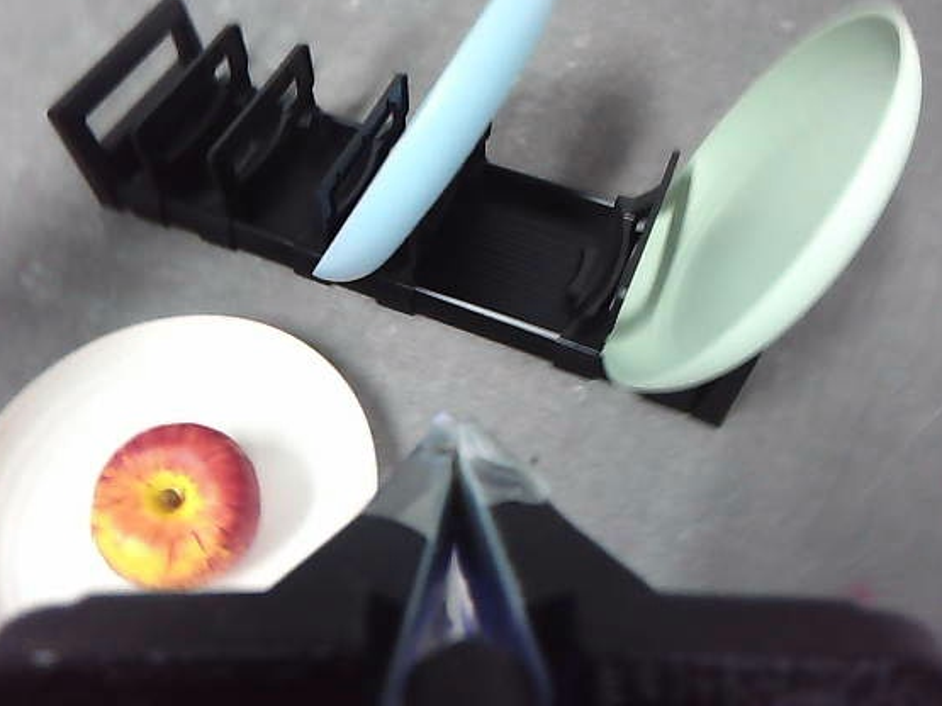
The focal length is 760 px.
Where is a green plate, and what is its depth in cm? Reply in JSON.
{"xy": [773, 206], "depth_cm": 36.8}
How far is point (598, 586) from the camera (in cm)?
8.0
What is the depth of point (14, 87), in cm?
55.5
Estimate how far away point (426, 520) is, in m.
0.10
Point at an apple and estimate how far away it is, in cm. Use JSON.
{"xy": [177, 506], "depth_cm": 32.1}
